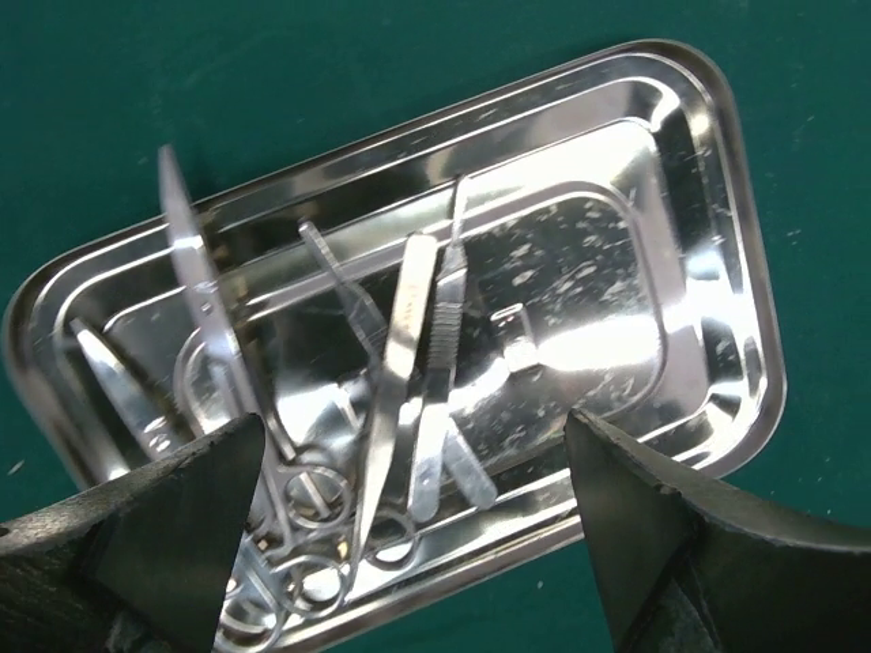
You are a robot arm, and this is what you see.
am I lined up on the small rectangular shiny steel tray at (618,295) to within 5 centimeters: No.
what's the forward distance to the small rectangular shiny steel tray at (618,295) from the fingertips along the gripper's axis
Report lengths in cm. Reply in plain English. Only counting the approach direction, the small rectangular shiny steel tray at (618,295) is forward of the fingertip plane by 5.7 centimeters.
